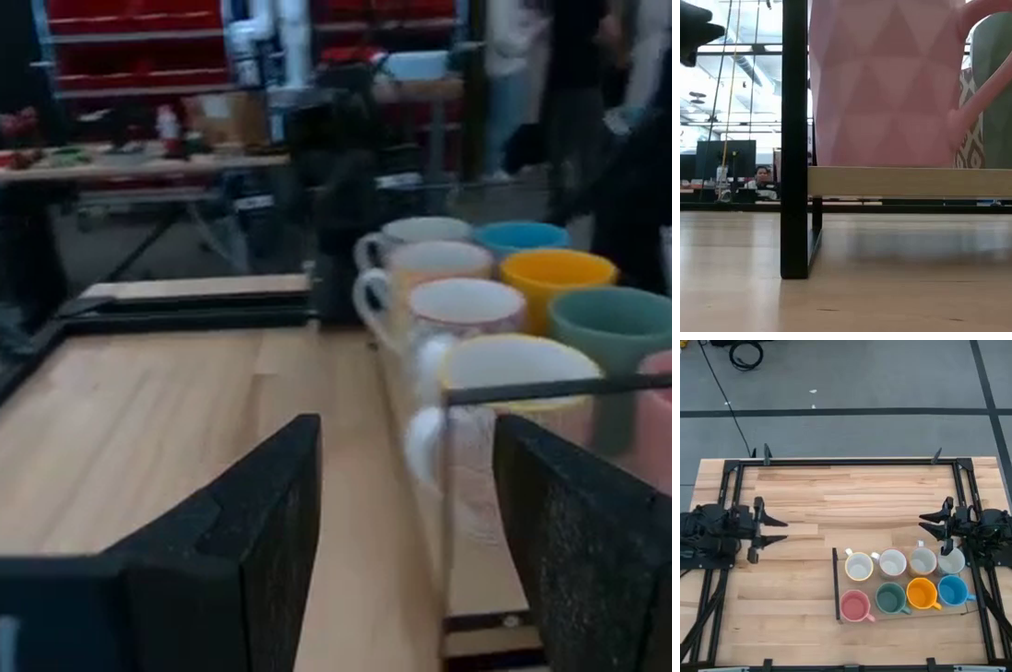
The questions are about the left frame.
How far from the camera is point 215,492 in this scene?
0.245 feet

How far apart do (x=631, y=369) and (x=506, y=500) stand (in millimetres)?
325

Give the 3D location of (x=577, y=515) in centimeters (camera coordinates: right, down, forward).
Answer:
(3.0, 2.2, 7.4)

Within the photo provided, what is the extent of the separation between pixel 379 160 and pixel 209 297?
0.38m

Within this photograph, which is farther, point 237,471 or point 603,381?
point 603,381

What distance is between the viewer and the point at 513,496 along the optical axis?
0.09 m

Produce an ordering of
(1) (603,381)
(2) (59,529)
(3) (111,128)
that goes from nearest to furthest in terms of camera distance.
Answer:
(1) (603,381) < (2) (59,529) < (3) (111,128)

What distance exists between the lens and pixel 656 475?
1.061 ft

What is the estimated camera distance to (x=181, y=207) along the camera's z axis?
14.824ft

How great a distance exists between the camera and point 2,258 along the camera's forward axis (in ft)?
9.62

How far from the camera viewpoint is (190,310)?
0.80m

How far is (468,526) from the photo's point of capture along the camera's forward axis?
0.34 m

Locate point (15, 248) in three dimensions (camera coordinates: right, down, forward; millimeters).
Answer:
(-1545, -422, 2997)

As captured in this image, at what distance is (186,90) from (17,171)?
66.21 inches

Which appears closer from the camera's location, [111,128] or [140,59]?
[111,128]

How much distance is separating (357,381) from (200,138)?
2.99 m

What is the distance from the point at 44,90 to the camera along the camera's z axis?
4096mm

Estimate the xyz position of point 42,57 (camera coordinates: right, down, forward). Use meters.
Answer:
(-1.919, -1.824, 4.047)

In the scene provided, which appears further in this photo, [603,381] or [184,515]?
[603,381]

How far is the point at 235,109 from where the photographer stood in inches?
124.09

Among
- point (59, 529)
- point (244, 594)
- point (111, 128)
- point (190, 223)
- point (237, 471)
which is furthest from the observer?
point (190, 223)

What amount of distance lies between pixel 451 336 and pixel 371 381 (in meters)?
0.24

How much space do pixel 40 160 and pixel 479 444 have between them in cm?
343.0
